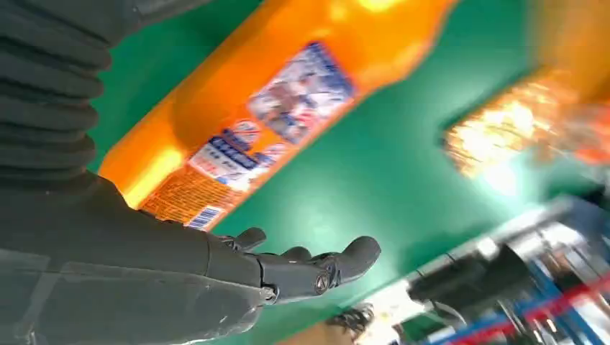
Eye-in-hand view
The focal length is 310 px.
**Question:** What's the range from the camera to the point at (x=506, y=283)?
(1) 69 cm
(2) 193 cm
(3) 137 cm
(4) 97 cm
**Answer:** 1

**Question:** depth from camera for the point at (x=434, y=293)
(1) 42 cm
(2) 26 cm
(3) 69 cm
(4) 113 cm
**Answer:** 3

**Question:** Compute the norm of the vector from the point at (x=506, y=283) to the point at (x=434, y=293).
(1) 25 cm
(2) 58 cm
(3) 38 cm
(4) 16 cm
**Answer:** 4

